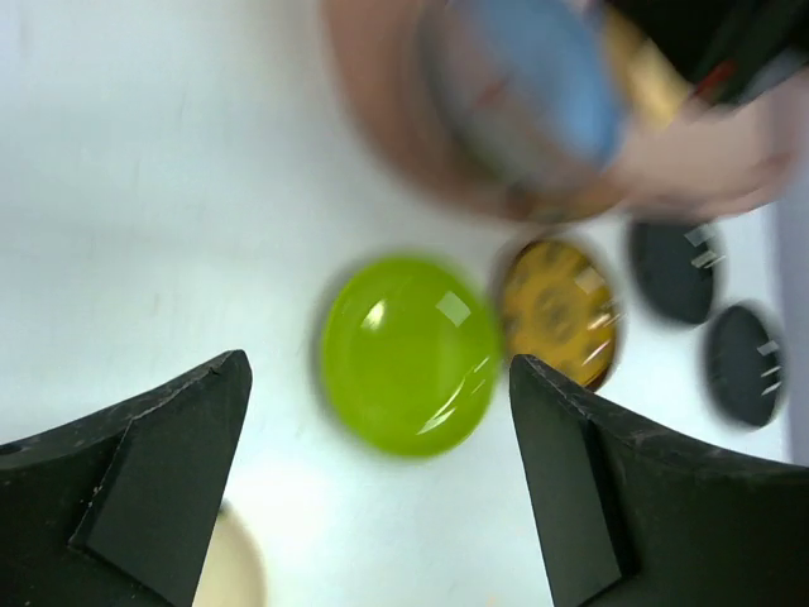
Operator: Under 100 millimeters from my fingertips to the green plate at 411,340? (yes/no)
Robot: No.
